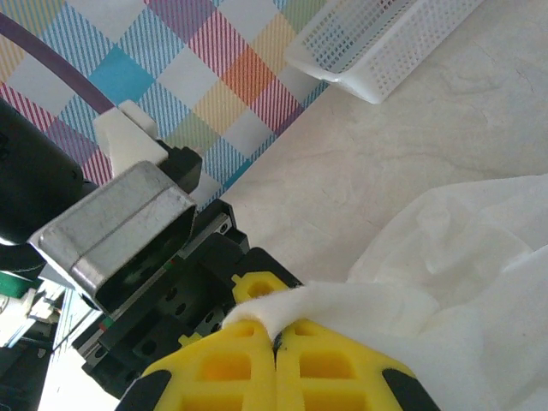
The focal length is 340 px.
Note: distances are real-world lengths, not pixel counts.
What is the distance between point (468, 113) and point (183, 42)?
0.496 metres

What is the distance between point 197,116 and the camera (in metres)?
0.700

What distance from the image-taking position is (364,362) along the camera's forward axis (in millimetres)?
66

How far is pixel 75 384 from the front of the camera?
74.3 centimetres

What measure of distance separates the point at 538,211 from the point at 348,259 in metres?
0.206

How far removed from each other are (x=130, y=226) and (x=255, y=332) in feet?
0.166

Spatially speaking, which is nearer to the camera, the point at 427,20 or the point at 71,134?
the point at 427,20

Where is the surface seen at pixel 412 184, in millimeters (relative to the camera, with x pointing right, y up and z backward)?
(185, 29, -436)

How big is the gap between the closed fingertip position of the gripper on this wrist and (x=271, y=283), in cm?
6.1

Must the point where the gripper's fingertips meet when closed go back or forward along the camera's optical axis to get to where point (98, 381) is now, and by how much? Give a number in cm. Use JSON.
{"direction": "forward", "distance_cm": 5.3}

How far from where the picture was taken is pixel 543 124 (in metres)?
0.363

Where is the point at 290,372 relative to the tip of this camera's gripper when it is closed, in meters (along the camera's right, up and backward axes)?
(0.002, 0.004, 0.030)

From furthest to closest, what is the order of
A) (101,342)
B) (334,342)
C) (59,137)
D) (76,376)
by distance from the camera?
(76,376)
(59,137)
(101,342)
(334,342)

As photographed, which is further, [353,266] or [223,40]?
[223,40]

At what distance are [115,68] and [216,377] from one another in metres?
0.664

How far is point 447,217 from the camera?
359mm

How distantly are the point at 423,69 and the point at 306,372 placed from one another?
0.578m

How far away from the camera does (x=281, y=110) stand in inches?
29.78

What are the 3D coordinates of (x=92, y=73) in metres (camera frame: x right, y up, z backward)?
(-0.317, 0.239, -0.597)

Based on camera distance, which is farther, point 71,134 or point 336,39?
point 336,39

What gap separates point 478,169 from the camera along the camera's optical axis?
386 millimetres

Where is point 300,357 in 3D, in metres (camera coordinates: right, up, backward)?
(0.006, -0.031, -0.070)

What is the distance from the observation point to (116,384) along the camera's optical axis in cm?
14.9

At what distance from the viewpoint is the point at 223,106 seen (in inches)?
27.84

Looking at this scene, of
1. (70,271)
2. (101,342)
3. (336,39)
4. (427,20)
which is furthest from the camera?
(336,39)

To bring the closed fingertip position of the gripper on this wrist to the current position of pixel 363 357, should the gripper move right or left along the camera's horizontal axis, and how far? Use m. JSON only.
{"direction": "right", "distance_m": 0.017}

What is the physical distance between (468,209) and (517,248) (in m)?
0.062
